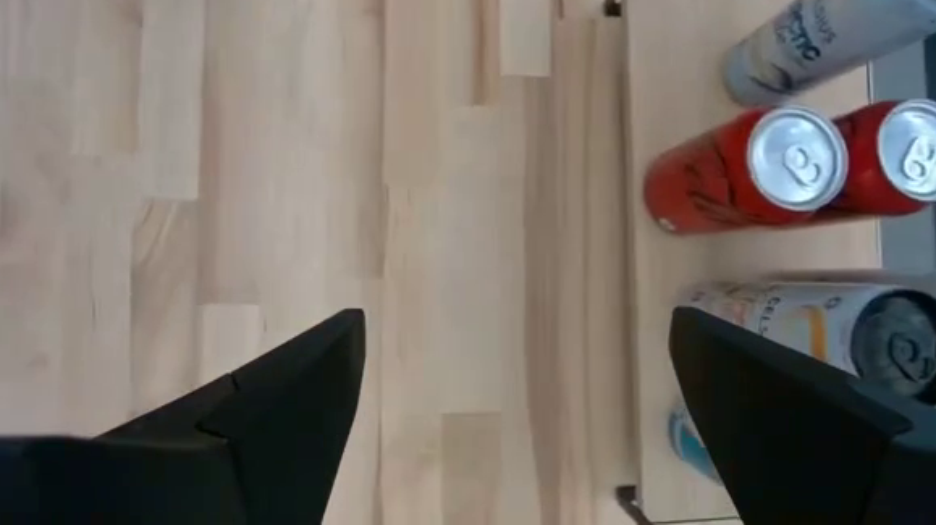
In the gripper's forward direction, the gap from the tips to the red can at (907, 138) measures 181 millimeters.
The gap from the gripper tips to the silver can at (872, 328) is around 209 millimeters.
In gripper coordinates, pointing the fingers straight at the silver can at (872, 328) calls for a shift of 167 millimeters right and 64 millimeters down.
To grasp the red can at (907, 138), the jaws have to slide right.
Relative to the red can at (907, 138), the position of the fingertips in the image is lower.
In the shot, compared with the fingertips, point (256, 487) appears lower.
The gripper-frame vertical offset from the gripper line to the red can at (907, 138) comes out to 8 millimeters up.
